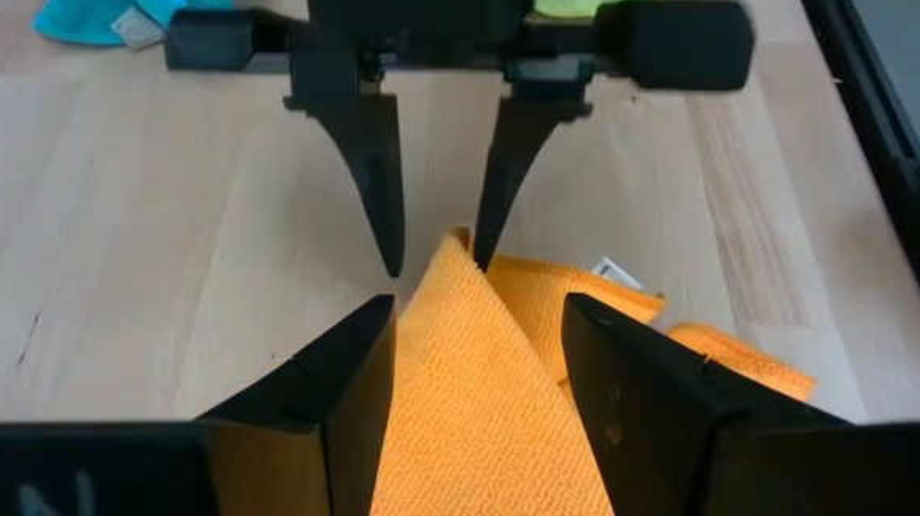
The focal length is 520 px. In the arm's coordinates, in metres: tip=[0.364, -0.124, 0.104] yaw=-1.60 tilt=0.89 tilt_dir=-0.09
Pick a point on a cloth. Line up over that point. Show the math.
Cloth: pixel (485, 451)
Spot straight below the gripper: (446, 402)
Gap right in the picture ≈ 0.012 m
Gap up in the picture ≈ -0.015 m
Picture right, in the arm's axes = (cos(yaw), sin(yaw)) = (cos(-1.60), sin(-1.60)) = (-0.029, -1.000)
Picture up, in the arm's axes = (-sin(yaw), cos(yaw)) = (1.000, -0.029)
Move = gap right × picture right + gap up × picture up = 0.012 × (-0.029, -1.000) + (-0.015) × (1.000, -0.029) = (-0.015, -0.012) m
Target = tip + move = (0.364, -0.124) + (-0.015, -0.012) = (0.349, -0.136) m
Distance to move = √((-0.015)² + (-0.012)²) = 0.019 m
Already lined up (within 0.02 m)? 0.019 < 0.02, so yes
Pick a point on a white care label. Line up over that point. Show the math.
White care label: pixel (135, 29)
Spot straight below the gripper: (446, 402)
Gap right in the picture ≈ -0.169 m
Gap up in the picture ≈ 0.209 m
Picture right, in the arm's axes = (cos(yaw), sin(yaw)) = (cos(-1.60), sin(-1.60)) = (-0.029, -1.000)
Picture up, in the arm's axes = (-sin(yaw), cos(yaw)) = (1.000, -0.029)
Move = gap right × picture right + gap up × picture up = -0.169 × (-0.029, -1.000) + 0.209 × (1.000, -0.029) = (0.214, 0.163) m
Target = tip + move = (0.364, -0.124) + (0.214, 0.163) = (0.578, 0.039) m
Distance to move = √(0.214² + 0.163²) = 0.269 m
Already lined up (within 0.02 m)? 0.269 ≥ 0.02, so no
